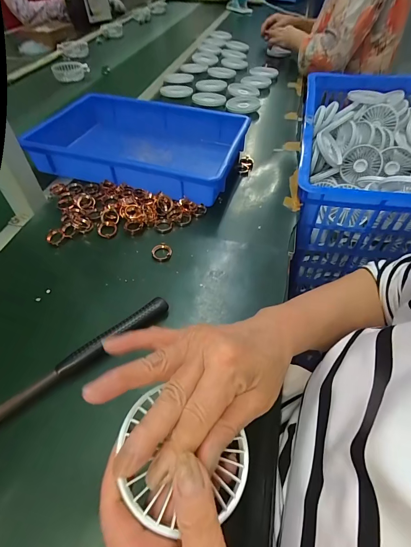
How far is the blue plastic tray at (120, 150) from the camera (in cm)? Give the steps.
Opposite edges: (23, 134), (228, 177)
Actual size: about 39.6 cm
Apparent size = sqrt((228 - 23)^2 + (177 - 134)^2) = 209 px
Focal length: about 290 px
Distance from the camera = focal length * actual size / apparent size = 290 * 39.6 / 209 = 54.9 cm
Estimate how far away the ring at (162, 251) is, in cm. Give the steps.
Opposite edges: (151, 252), (172, 252)
Actual size: about 3.0 cm
Apparent size = 172 - 151 = 21 px
Distance from the camera = focal length * actual size / apparent size = 290 * 3.0 / 21 = 41.4 cm
